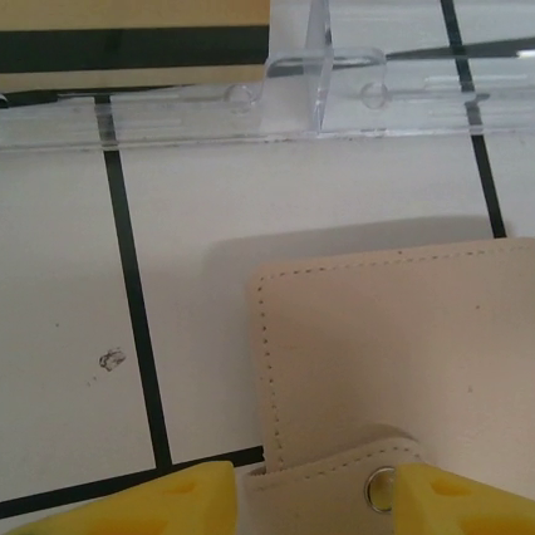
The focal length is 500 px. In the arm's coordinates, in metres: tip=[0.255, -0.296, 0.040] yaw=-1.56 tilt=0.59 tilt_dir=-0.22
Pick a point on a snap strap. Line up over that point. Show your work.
Snap strap: pixel (310, 496)
Where the gripper would land: (305, 471)
Gap right in the image ≈ 0.002 m
Gap up in the image ≈ -0.005 m
Image right, in the arm's axes = (cos(yaw), sin(yaw)) = (cos(-1.56), sin(-1.56)) = (0.011, -1.000)
Image up, in the arm's axes = (-sin(yaw), cos(yaw)) = (1.000, 0.011)
Move = gap right * image right + gap up * image up = 0.002 * (0.011, -1.000) + (-0.005) * (1.000, 0.011) = (-0.005, -0.002) m
Target = tip + move = (0.255, -0.296) + (-0.005, -0.002) = (0.250, -0.298) m
Length of the move = sqrt((-0.005)^2 + (-0.002)^2) = 0.005 m
Already lined up (within 0.02 m)? 0.005 < 0.02, so yes
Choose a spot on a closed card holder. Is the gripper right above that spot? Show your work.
Closed card holder: pixel (405, 364)
Where the gripper would land: (305, 471)
Gap right in the image ≈ 0.023 m
Gap up in the image ≈ 0.023 m
Image right, in the arm's axes = (cos(yaw), sin(yaw)) = (cos(-1.56), sin(-1.56)) = (0.011, -1.000)
Image up, in the arm's axes = (-sin(yaw), cos(yaw)) = (1.000, 0.011)
Move = gap right * image right + gap up * image up = 0.023 * (0.011, -1.000) + 0.023 * (1.000, 0.011) = (0.023, -0.023) m
Target = tip + move = (0.255, -0.296) + (0.023, -0.023) = (0.278, -0.319) m
Length of the move = sqrt(0.023^2 + (-0.023)^2) = 0.033 m
Lined up (within 0.02 m)? 0.033 >= 0.02, so no
